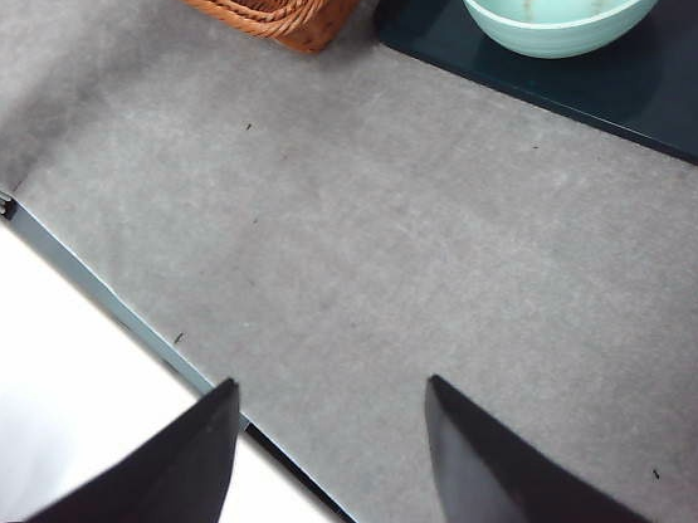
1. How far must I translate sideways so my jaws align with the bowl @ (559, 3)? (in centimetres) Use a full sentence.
The lateral shift required before the jaws line up with the bowl @ (559, 3) is 14.2 cm right.
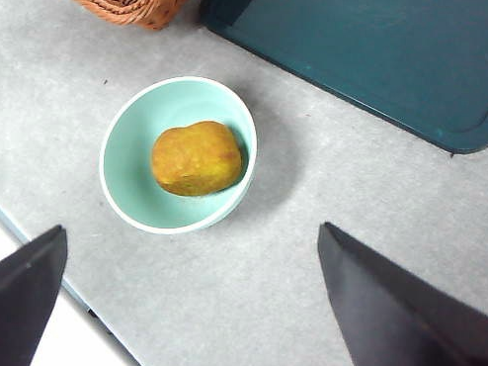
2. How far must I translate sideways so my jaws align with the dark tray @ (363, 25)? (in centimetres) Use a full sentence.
The lateral shift required before the jaws line up with the dark tray @ (363, 25) is 14.0 cm right.
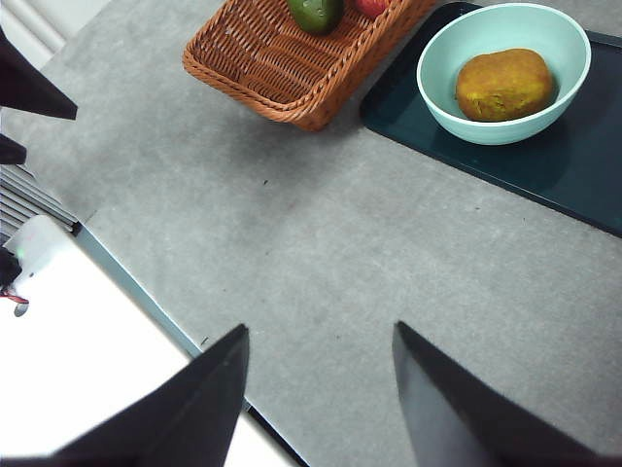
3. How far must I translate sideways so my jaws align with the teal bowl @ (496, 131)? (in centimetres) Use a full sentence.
The lateral shift required before the jaws line up with the teal bowl @ (496, 131) is 12.6 cm right.
